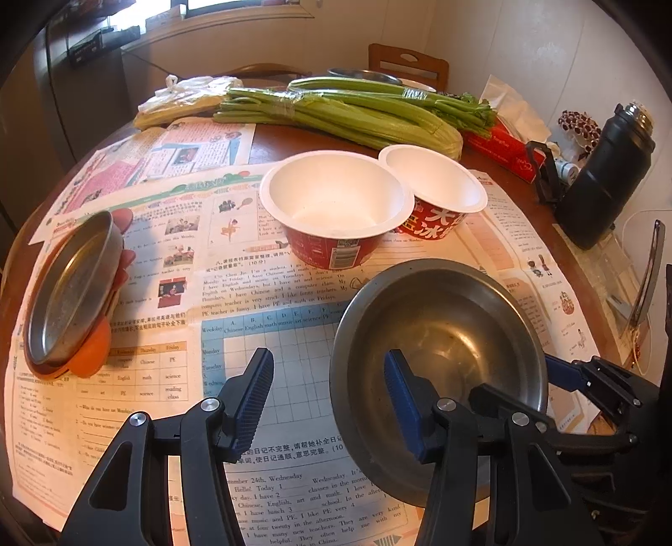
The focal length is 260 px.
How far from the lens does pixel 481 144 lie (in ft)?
1.20

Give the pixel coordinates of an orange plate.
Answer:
(90, 357)

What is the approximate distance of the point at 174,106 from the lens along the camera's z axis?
321 mm

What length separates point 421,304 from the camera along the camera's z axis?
0.522ft

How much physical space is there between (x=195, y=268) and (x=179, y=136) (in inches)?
11.54

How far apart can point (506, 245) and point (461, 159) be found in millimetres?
199

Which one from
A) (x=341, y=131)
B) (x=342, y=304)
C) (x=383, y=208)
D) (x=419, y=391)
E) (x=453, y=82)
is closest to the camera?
(x=419, y=391)

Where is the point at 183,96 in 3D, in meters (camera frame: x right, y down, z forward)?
(-0.283, -0.362, 0.330)

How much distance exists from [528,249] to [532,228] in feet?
0.20

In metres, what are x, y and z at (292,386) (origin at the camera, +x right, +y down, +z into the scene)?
(-0.024, 0.059, 0.147)

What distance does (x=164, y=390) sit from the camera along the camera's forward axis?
13.4cm

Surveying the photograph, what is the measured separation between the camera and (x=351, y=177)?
0.21m

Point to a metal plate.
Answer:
[71,290]

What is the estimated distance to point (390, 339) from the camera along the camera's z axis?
0.509ft

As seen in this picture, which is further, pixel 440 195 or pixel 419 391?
pixel 440 195

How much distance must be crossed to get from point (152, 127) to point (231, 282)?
0.43m

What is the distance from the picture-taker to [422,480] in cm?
9.5

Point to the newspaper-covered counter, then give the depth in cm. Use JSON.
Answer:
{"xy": [269, 138], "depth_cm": 31.9}

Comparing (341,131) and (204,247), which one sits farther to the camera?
(341,131)

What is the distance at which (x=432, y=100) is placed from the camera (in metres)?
0.31
